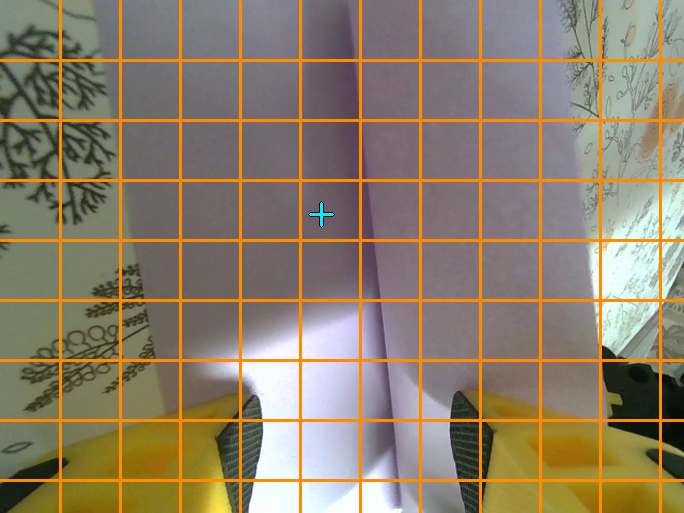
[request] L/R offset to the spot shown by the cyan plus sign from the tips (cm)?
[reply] left by 0.7 centimetres
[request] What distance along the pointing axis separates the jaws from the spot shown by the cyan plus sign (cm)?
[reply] about 1.1 centimetres
